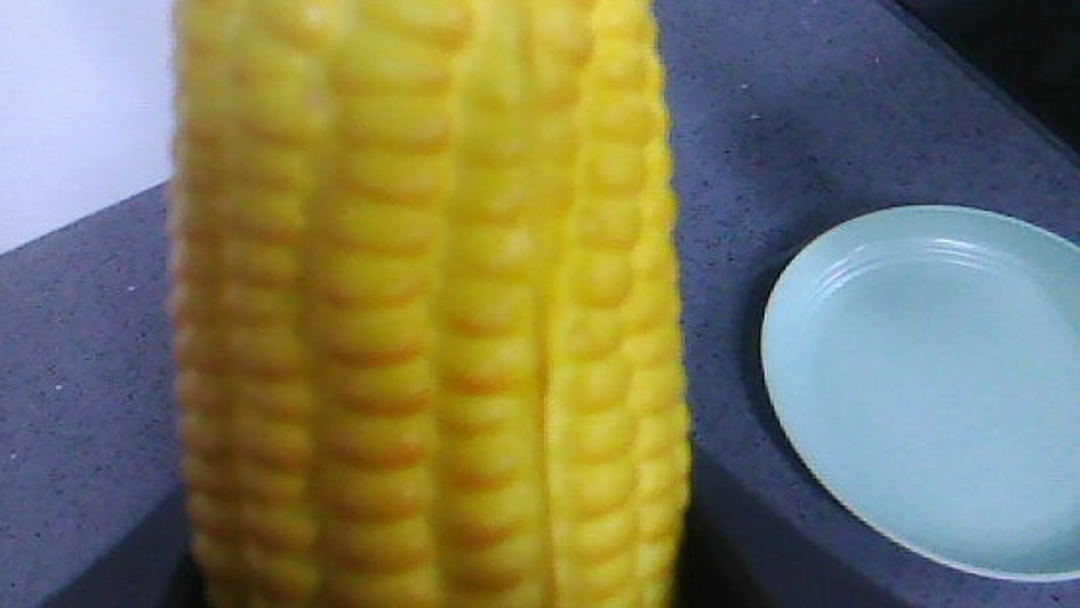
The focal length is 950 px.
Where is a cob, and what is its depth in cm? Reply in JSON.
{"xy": [428, 303], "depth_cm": 7.6}
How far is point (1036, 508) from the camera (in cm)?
43.1
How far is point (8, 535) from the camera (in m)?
0.481
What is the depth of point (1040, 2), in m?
0.606
